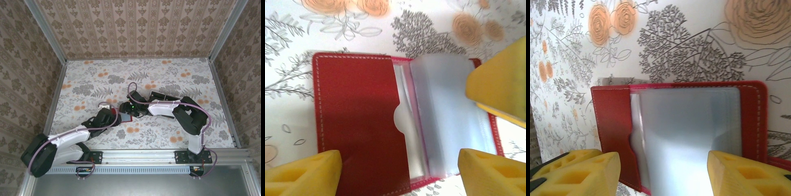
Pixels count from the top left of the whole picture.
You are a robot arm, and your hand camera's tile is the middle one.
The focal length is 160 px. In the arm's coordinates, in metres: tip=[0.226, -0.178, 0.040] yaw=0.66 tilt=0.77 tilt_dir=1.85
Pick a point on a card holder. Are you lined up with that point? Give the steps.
Card holder: pixel (359, 123)
Where the gripper would land if lowered straight down: (390, 153)
Offset right in the picture ≈ -0.023 m
Offset up in the picture ≈ 0.021 m
Picture right, in the arm's axes = (cos(yaw), sin(yaw)) = (cos(0.66), sin(0.66)) = (0.790, 0.613)
Picture up, in the arm's axes = (-sin(yaw), cos(yaw)) = (-0.613, 0.790)
Move = offset right · picture right + offset up · picture up = -0.023 · (0.790, 0.613) + 0.021 · (-0.613, 0.790) = (-0.031, 0.002) m
Goal = tip + move = (0.226, -0.178) + (-0.031, 0.002) = (0.195, -0.176) m
Length of the move = √((-0.031)² + 0.002²) = 0.031 m
Lined up (within 0.02 m)? 0.031 ≥ 0.02, so no
